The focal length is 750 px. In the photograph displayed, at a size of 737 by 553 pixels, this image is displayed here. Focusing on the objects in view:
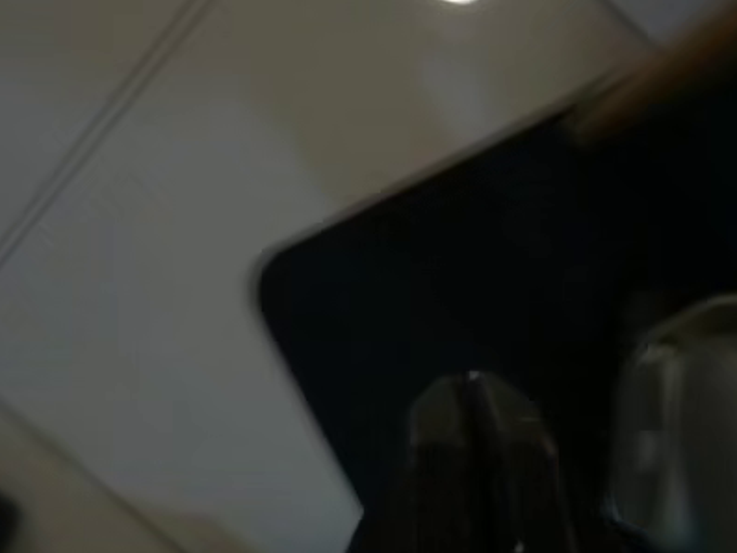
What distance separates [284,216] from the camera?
0.614m

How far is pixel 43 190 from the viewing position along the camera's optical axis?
641 millimetres

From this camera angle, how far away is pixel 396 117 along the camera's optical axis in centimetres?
59.5

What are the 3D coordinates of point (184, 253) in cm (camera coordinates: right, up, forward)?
(-15.4, 1.9, 62.5)

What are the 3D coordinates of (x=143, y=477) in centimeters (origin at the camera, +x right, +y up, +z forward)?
(-19.6, -17.6, 63.9)

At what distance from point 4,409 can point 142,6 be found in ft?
1.194

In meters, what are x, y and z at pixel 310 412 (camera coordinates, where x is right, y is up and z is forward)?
(-0.048, -0.115, 0.616)

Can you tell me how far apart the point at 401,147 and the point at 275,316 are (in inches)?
6.83

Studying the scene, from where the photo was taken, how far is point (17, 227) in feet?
2.099

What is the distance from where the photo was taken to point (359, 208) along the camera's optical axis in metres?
0.604

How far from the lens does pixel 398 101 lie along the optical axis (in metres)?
0.594

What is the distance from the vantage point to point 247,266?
0.620 meters

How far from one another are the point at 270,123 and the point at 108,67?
14.6 cm

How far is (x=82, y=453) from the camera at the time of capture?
64.4cm

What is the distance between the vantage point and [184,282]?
0.623 metres

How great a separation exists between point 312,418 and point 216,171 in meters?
0.222

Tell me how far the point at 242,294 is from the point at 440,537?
1.835 ft

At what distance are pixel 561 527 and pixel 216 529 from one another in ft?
2.033
